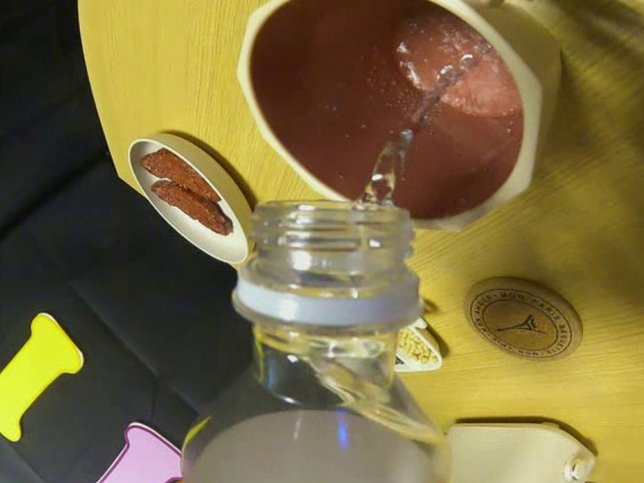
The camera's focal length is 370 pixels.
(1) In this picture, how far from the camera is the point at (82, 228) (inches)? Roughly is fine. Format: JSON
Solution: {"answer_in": 28}
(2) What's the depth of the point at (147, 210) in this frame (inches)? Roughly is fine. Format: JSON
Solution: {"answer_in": 30}
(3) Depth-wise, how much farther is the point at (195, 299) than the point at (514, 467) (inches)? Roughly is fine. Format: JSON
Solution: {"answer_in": 16}
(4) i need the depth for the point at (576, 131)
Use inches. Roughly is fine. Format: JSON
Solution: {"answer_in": 6}
